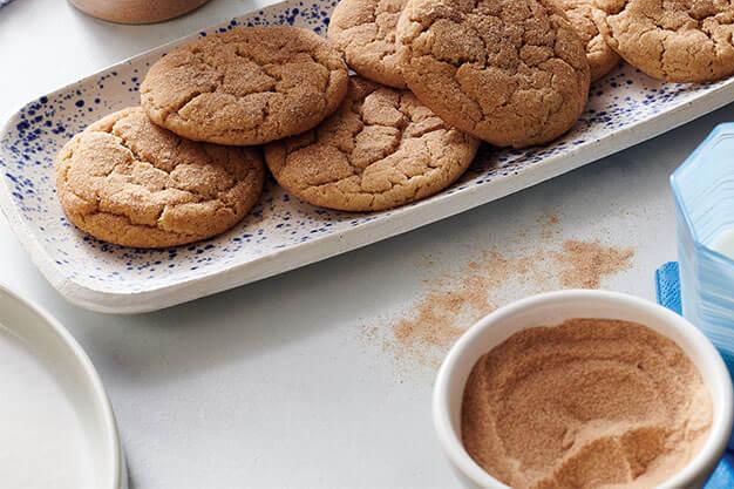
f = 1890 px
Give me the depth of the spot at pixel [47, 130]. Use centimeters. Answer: 77.9 cm
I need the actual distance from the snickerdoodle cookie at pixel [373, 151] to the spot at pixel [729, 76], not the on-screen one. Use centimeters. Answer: 15.6 cm
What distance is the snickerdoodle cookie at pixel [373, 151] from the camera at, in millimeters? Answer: 751 mm
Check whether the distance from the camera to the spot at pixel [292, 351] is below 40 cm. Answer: no
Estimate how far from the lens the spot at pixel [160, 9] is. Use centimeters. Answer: 86.5 cm
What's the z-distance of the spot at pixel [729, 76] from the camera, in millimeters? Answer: 791 mm
